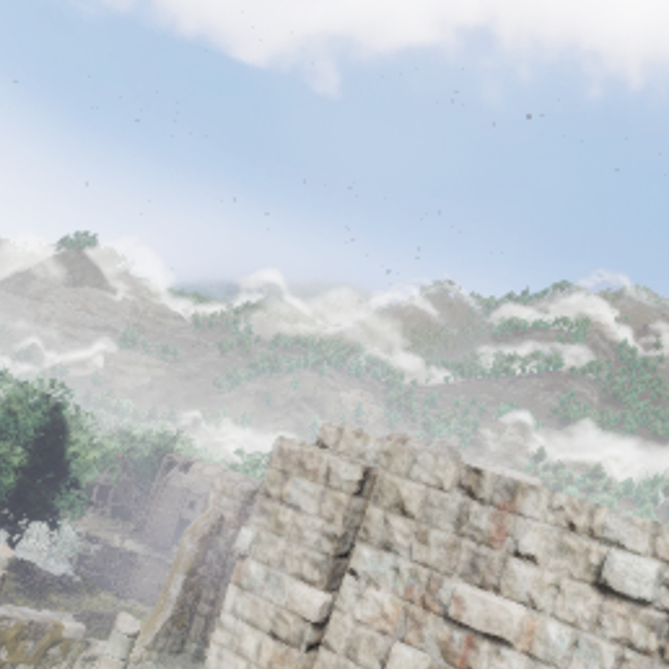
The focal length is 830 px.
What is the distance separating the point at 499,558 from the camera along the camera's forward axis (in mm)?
8391

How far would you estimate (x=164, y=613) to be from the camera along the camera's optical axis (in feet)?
69.7

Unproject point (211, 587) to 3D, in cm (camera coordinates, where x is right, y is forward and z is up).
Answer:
(-342, 2187, -703)

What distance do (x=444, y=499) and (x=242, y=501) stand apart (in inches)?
564

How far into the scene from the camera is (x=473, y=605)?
8.25m

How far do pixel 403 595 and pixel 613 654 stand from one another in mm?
2168

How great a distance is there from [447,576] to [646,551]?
1.96 meters

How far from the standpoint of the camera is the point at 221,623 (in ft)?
31.2

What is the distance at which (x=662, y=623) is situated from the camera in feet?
24.5

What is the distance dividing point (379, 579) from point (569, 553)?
6.74ft

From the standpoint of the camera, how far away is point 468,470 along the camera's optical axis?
348 inches

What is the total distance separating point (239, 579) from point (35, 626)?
35.4ft

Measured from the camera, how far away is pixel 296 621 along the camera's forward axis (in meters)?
8.93

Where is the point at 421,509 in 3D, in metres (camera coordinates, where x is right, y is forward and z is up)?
(0.90, 8.98, -1.96)

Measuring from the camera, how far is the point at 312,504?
9276 mm

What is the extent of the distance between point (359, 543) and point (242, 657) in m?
1.89

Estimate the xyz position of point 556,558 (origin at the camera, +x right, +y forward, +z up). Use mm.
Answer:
(2115, 8120, -2241)

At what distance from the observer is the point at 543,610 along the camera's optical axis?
26.3 feet
